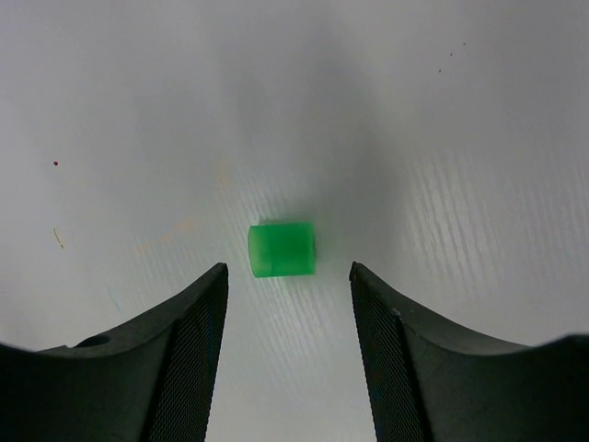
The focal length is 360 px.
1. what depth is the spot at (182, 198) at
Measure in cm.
19.4 cm
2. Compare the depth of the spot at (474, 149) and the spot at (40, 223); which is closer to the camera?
the spot at (474, 149)
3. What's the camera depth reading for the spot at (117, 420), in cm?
6.0 cm
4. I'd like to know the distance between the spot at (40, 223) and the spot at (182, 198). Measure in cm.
9.9 cm
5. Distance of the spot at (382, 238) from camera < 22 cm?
yes
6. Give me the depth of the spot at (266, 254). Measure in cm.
17.3 cm
